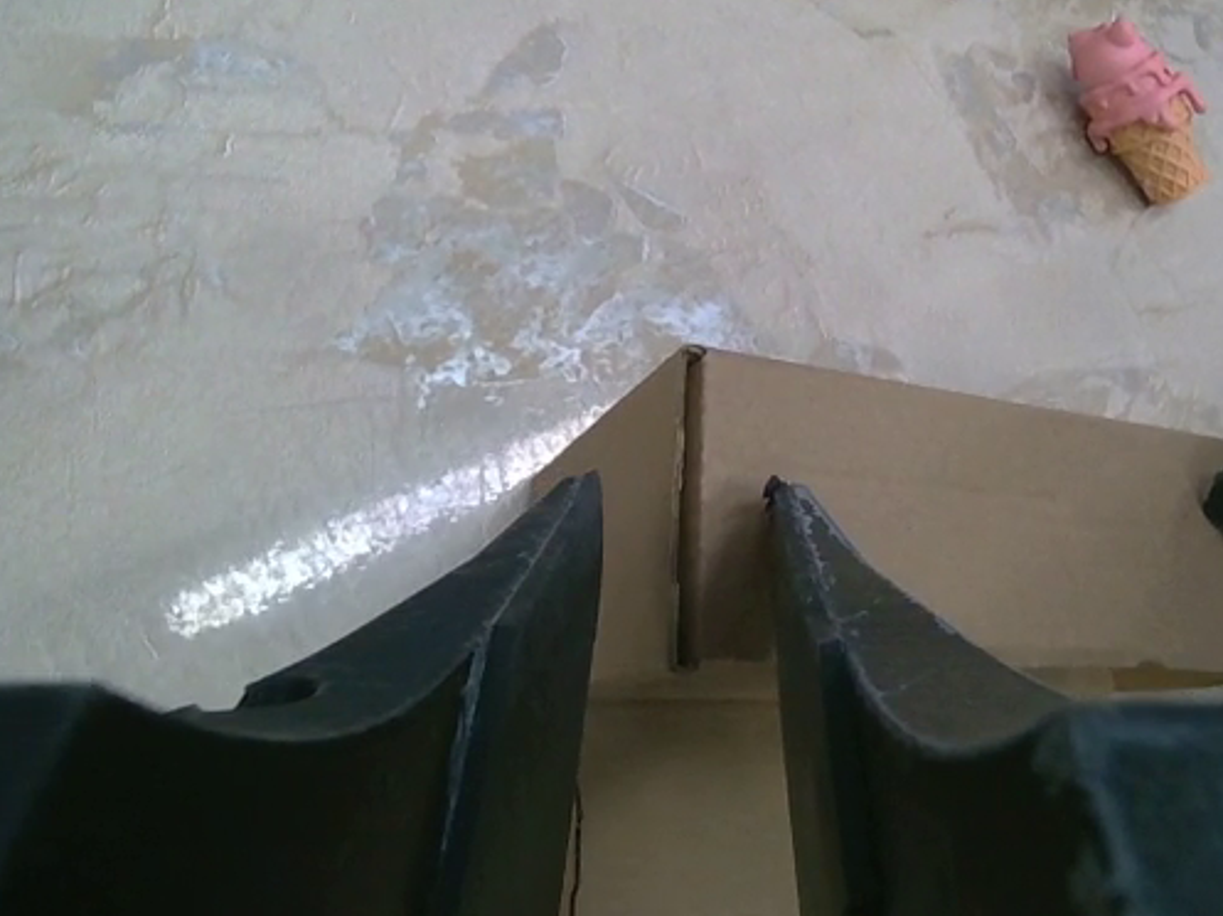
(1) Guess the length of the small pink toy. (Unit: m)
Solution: ~0.074 meters
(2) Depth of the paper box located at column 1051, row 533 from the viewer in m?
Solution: ~0.174 meters
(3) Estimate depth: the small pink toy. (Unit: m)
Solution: ~0.352 meters
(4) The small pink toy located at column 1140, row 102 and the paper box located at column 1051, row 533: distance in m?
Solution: ~0.235 meters
